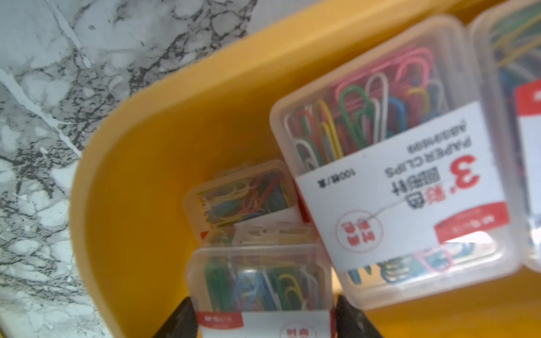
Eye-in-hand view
Find the distance between the spot at pixel (310, 284) and the camera.
A. 0.205 m
B. 0.336 m
C. 0.126 m
D. 0.077 m
D

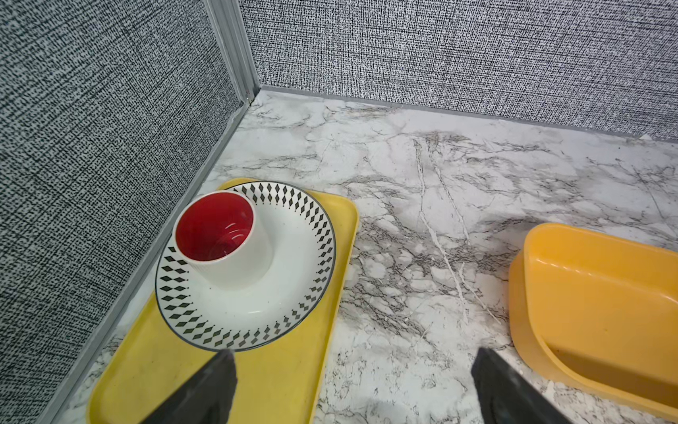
Find the distance between the tray at (275, 380) and the camera.
A. 0.277 m
B. 0.619 m
C. 0.924 m
D. 0.414 m
A

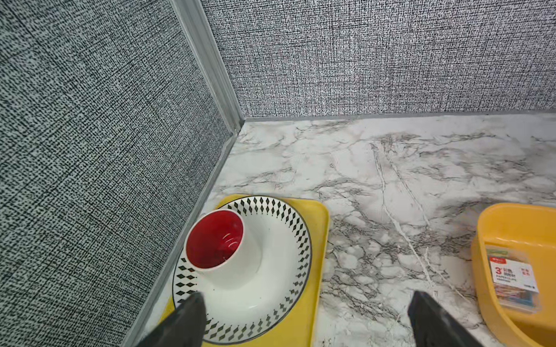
Find the distance between the spot at pixel (138, 308) and the camera.
A. 0.216 m
B. 0.426 m
C. 0.110 m
D. 0.841 m
B

